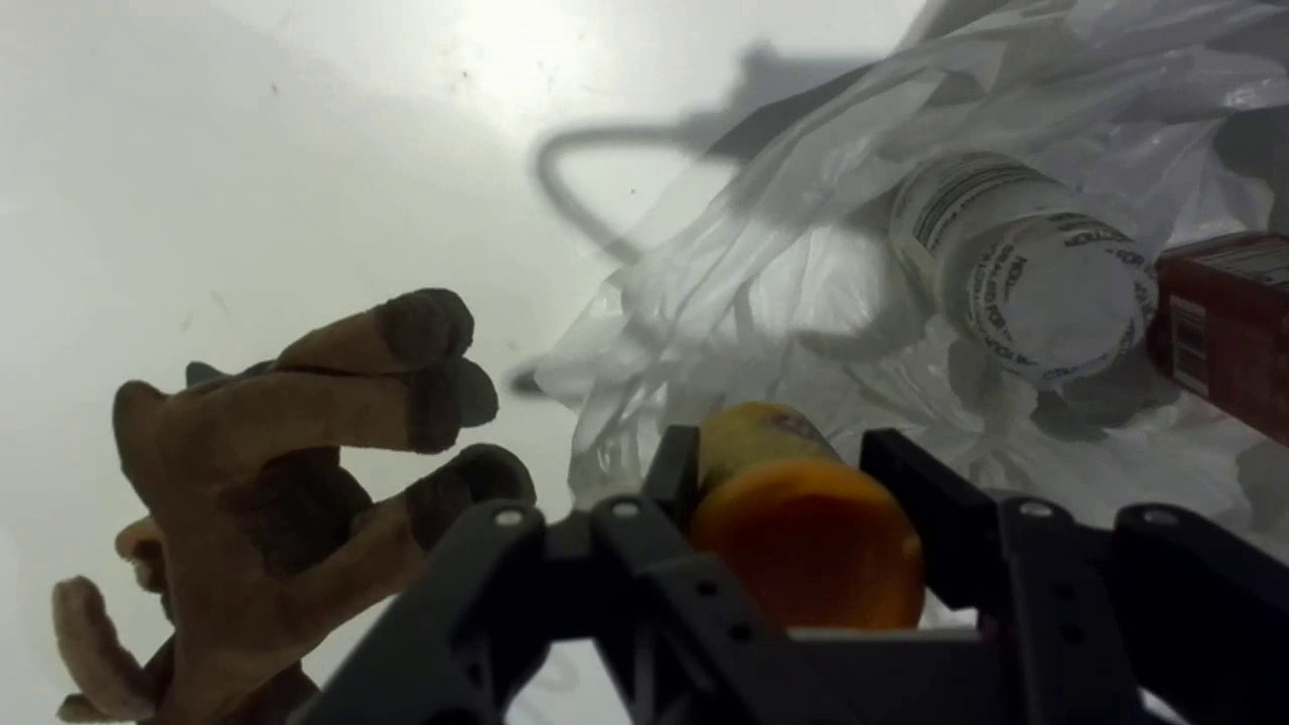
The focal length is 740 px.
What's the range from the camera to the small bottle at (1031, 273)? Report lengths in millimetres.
about 172 mm

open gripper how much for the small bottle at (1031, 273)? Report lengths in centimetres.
about 4.2 cm

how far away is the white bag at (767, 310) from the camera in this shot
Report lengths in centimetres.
about 26.5 cm

